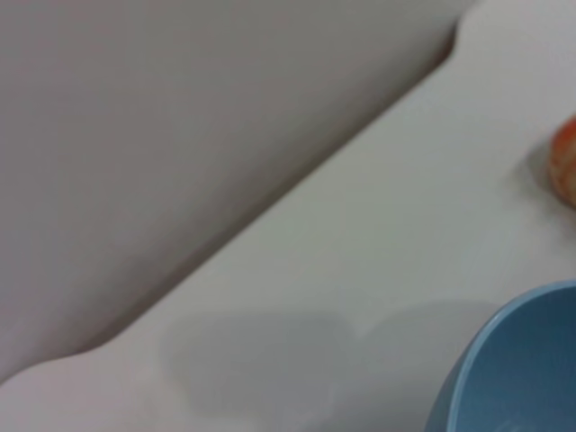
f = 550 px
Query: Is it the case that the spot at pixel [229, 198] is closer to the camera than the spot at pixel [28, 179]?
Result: No
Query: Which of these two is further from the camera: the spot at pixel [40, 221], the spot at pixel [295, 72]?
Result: spot at pixel [295, 72]
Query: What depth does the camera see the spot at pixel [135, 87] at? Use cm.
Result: 25.4
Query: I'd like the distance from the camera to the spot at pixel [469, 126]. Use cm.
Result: 37.7
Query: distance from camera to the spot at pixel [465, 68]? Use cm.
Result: 40.6
